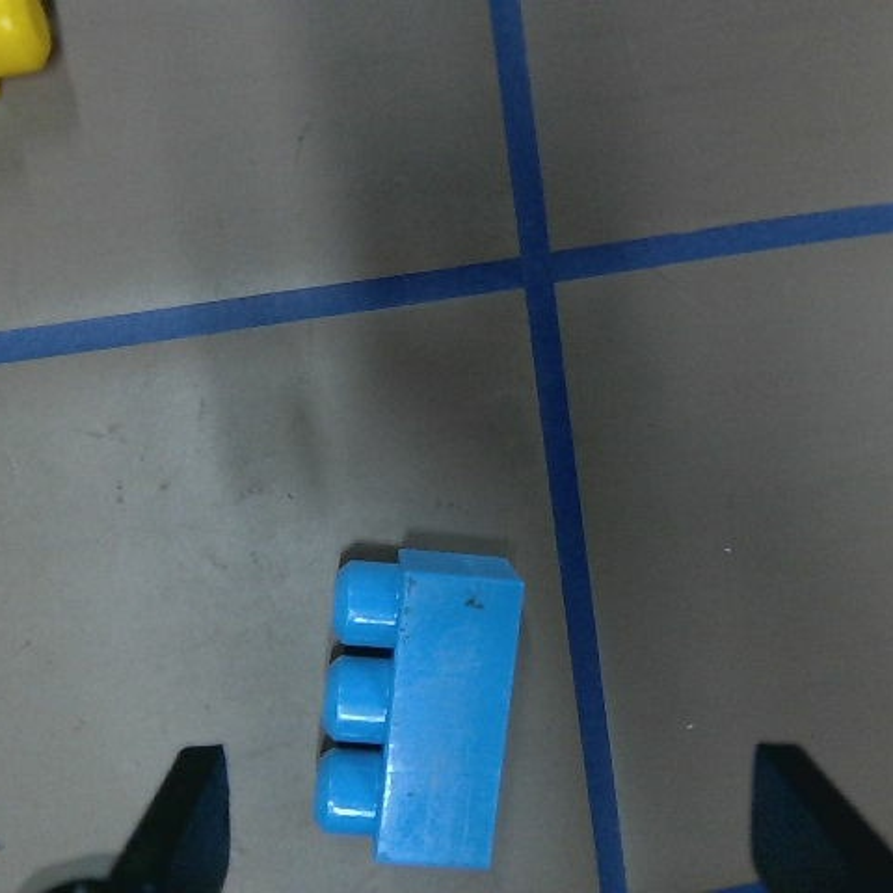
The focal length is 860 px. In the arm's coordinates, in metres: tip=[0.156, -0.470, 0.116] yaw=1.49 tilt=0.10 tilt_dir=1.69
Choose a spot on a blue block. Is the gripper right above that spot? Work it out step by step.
Blue block: at (410, 776)
Going straight down, the gripper lands at: (438, 608)
Gap right in the picture ≈ -0.010 m
Gap up in the picture ≈ -0.053 m
Picture right, in the arm's axes = (cos(yaw), sin(yaw)) = (cos(1.49), sin(1.49)) = (0.081, 0.997)
Picture up, in the arm's axes = (-sin(yaw), cos(yaw)) = (-0.997, 0.081)
Move = gap right × picture right + gap up × picture up = -0.010 × (0.081, 0.997) + (-0.053) × (-0.997, 0.081) = (0.052, -0.014) m
New position = tip + move = (0.156, -0.470) + (0.052, -0.014) = (0.208, -0.484) m
Distance to move = √(0.052² + (-0.014)²) = 0.054 m
Lined up (within 0.02 m)? 0.054 ≥ 0.02, so no
